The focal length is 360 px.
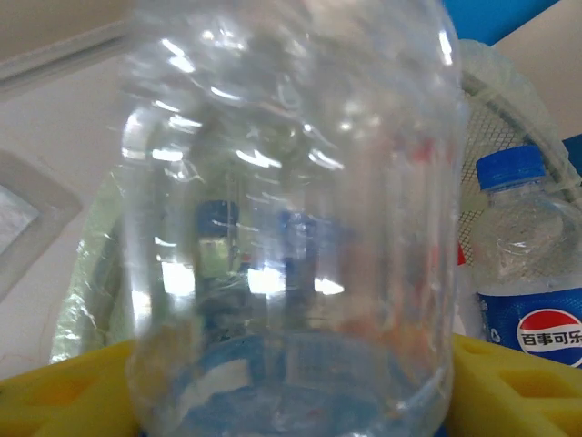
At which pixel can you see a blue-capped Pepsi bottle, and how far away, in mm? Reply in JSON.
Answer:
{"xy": [532, 273], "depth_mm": 164}

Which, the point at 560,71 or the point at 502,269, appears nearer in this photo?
the point at 502,269

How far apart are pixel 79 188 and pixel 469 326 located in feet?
1.148

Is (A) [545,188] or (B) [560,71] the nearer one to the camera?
(A) [545,188]

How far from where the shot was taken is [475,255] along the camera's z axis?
0.187 m

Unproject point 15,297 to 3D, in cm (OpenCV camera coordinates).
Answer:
(-24.1, 6.9, 30.9)

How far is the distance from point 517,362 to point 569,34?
375mm

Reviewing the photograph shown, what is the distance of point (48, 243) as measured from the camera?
326mm

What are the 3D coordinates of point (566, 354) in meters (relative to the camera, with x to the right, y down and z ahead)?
(0.119, 0.059, 0.154)

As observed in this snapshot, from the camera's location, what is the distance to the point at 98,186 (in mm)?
353

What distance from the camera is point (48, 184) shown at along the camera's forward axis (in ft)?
1.100

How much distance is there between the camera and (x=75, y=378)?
0.071 m

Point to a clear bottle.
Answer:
[291, 209]

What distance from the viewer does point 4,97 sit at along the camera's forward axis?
33.6cm

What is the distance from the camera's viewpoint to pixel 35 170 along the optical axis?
33.3 centimetres

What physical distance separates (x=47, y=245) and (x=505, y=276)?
36.2cm

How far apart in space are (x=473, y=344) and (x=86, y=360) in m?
0.086

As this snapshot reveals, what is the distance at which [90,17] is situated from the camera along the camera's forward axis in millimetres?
378

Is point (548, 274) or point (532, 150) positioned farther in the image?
point (532, 150)
